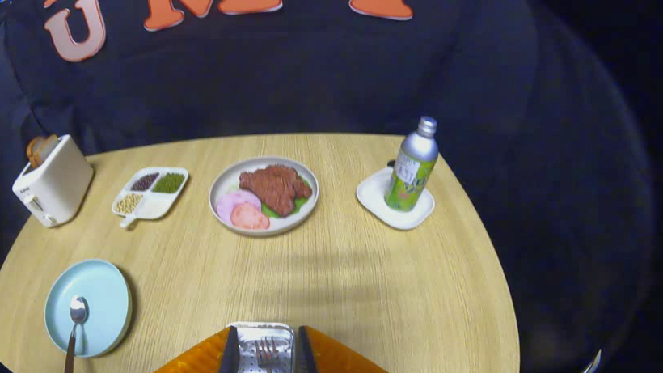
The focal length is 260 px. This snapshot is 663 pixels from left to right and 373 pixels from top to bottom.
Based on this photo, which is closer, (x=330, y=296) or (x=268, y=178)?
(x=330, y=296)

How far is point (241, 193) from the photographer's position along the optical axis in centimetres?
48.1

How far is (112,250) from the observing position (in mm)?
364

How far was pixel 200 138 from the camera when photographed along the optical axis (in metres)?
0.76

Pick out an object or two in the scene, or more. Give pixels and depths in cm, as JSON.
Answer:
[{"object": "white toaster", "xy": [52, 184], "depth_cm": 34.2}, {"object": "spoon", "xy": [74, 331], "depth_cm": 19.9}, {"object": "wooden table", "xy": [374, 286], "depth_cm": 36.9}, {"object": "metal bottle", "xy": [413, 164], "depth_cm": 42.6}, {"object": "light blue plate", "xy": [99, 290], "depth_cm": 28.3}]

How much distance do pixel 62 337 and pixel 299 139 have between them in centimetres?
74.4

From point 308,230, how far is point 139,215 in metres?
0.34

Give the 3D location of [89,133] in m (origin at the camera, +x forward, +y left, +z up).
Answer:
(0.691, 0.901, 0.295)

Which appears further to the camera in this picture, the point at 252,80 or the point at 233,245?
the point at 252,80

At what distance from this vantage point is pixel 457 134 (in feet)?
2.45

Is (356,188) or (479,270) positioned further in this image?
(356,188)

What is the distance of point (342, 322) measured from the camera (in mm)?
317

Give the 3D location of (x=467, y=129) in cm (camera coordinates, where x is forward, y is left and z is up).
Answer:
(73.0, -43.0, 21.2)

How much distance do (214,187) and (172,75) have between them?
425 millimetres

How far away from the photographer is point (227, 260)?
38.1 centimetres

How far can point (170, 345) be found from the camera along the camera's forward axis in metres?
0.25

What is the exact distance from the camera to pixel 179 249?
388mm

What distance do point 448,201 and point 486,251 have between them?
0.15 meters
